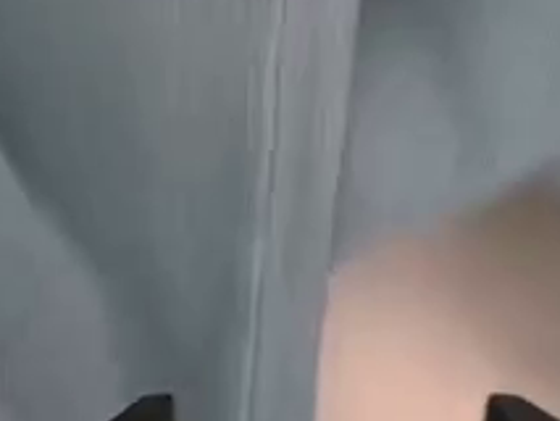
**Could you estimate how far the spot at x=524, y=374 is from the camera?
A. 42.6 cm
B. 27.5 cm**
B

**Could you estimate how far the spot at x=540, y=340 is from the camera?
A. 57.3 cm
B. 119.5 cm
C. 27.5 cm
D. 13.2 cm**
C

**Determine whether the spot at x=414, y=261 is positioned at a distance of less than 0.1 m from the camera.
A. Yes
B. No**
B

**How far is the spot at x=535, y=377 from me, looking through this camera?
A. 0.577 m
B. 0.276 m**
B

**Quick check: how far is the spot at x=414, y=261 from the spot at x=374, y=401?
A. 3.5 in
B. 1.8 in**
B

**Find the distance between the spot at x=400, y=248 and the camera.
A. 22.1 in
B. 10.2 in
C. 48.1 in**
B

